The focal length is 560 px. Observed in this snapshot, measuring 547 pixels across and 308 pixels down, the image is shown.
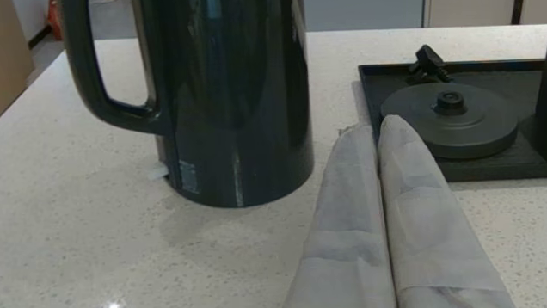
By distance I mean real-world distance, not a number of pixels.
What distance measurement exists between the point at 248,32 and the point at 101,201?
0.711 ft

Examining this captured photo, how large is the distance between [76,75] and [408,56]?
19.11 inches

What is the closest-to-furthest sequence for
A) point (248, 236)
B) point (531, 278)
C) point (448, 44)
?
point (531, 278)
point (248, 236)
point (448, 44)

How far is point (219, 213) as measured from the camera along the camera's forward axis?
49.9cm

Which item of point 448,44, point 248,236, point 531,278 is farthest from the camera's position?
point 448,44

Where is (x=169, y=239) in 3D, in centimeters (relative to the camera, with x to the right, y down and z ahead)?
(-8.4, 7.1, 47.4)

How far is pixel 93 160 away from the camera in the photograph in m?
0.59

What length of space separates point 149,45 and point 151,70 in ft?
0.07

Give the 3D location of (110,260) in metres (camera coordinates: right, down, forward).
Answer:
(-0.127, 0.085, 0.460)

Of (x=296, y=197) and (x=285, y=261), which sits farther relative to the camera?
(x=296, y=197)

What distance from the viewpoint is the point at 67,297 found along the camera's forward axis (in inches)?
16.93

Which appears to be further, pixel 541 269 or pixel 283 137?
pixel 283 137

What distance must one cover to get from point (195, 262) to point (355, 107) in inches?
11.76

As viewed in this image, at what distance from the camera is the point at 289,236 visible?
46.6 cm

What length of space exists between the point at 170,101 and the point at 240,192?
9.7cm

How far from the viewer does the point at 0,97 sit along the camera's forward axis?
2923 mm

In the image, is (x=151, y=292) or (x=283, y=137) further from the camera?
(x=283, y=137)

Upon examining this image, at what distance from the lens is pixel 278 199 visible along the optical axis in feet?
1.68

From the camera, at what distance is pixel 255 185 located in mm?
494

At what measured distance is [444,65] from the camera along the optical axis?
70.9 centimetres

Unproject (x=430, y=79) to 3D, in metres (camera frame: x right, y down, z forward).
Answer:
(0.195, -0.092, 0.683)

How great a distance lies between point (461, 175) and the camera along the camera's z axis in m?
0.51

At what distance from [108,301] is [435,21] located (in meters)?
2.01
